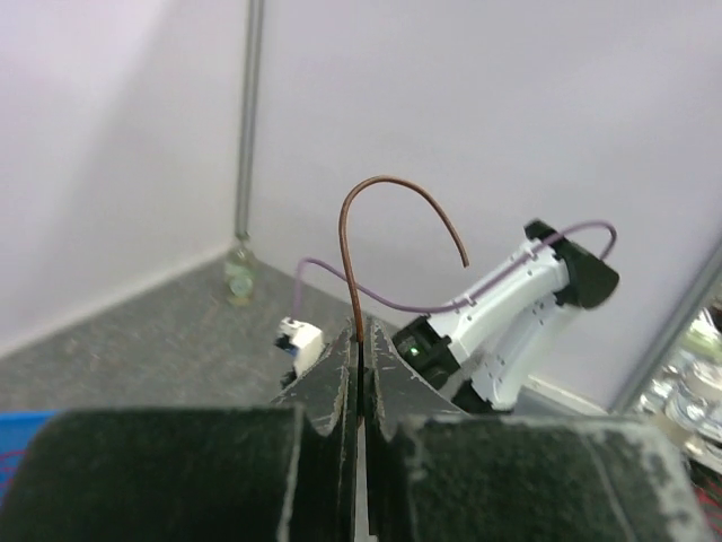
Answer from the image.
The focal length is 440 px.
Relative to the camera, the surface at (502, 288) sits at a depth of 22 inches.
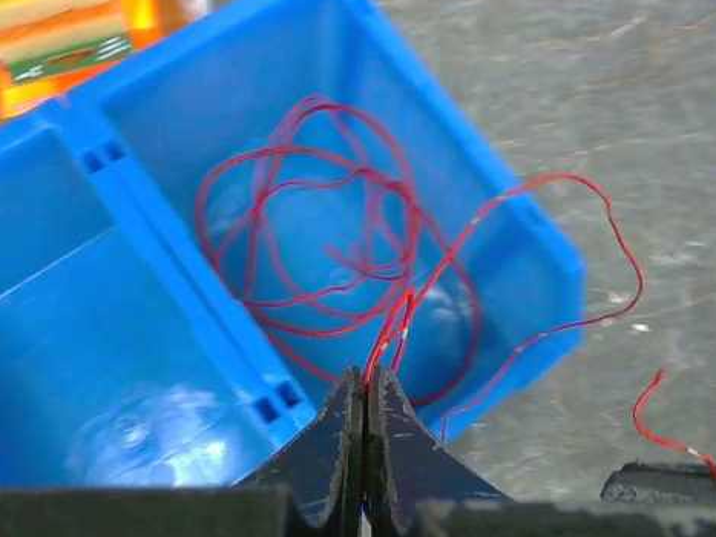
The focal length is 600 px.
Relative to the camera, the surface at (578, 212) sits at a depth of 16 inches.
